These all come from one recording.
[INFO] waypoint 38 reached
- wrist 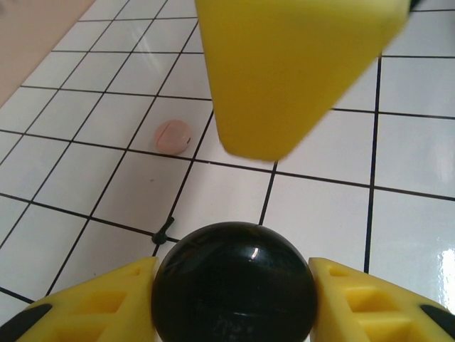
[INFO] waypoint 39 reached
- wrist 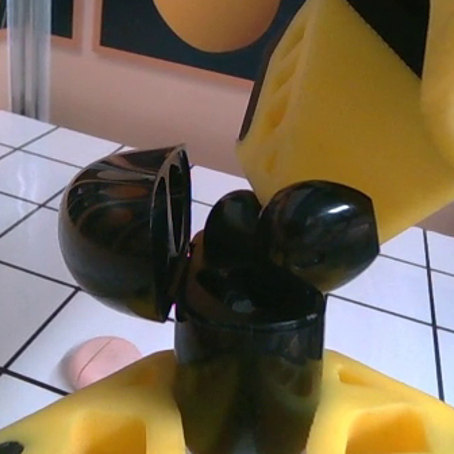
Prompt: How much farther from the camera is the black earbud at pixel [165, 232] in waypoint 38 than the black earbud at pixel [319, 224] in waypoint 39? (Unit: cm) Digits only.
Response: 22.3

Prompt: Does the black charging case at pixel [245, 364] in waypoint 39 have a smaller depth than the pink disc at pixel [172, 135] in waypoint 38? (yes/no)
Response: Yes.

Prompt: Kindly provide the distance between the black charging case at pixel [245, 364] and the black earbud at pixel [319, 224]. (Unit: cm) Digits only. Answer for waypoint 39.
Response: 2.1

